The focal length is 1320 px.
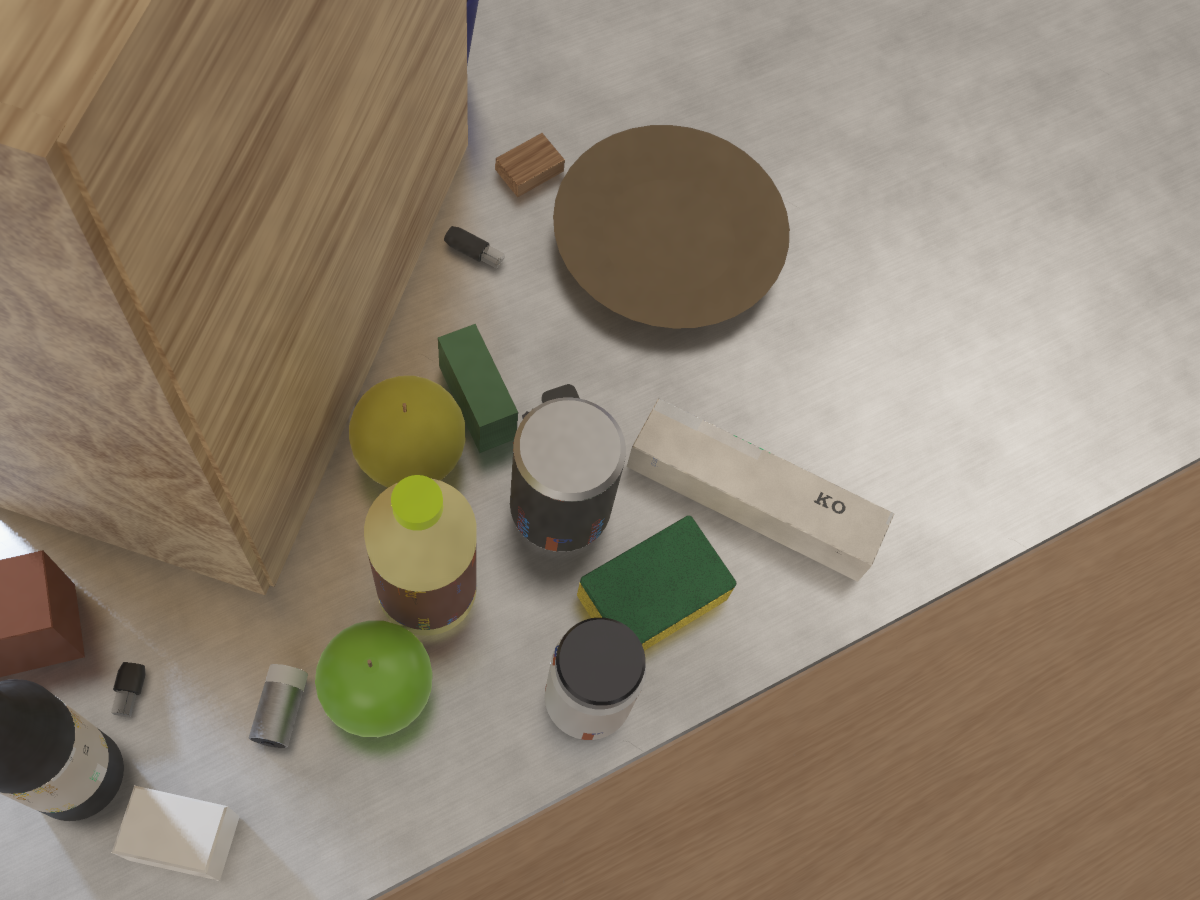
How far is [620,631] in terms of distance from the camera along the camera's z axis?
822mm

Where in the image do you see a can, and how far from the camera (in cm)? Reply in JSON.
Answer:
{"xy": [565, 473], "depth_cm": 85.5}

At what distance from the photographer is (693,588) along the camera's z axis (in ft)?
2.98

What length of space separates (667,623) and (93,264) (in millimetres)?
491

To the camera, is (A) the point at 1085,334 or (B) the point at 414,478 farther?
(A) the point at 1085,334

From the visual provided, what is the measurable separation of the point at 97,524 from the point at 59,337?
1.047ft

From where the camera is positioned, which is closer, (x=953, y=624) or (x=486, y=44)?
(x=486, y=44)

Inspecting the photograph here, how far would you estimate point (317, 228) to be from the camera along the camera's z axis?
759 mm

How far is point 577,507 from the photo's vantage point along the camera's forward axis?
864 millimetres

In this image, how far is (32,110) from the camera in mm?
457

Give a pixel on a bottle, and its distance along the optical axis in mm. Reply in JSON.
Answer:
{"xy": [423, 554], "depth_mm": 794}

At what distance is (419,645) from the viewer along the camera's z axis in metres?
0.86

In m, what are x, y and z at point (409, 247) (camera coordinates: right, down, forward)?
(-0.143, -0.152, 0.994)

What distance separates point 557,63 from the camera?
3.676ft

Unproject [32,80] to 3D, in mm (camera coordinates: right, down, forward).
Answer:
(-198, -129, 462)

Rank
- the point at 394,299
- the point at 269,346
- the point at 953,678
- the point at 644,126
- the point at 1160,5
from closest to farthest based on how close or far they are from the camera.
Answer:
1. the point at 269,346
2. the point at 394,299
3. the point at 644,126
4. the point at 1160,5
5. the point at 953,678

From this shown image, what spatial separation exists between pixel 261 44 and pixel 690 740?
1.11 m

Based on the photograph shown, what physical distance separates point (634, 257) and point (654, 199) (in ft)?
0.19

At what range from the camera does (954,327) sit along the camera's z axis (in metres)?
1.05
